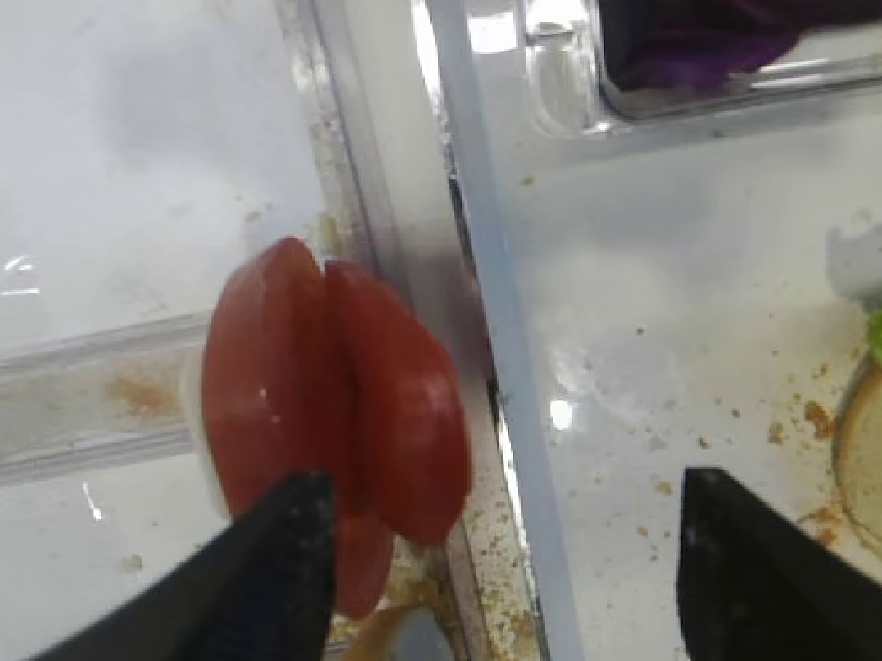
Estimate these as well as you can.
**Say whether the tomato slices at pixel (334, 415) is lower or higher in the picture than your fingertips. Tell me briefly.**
The tomato slices at pixel (334, 415) is higher in the picture.

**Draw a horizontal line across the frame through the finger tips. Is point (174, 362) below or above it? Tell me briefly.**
Point (174, 362) appears above the finger tips in the frame.

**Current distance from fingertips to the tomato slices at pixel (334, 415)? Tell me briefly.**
I'd put it at 5.9 centimeters.

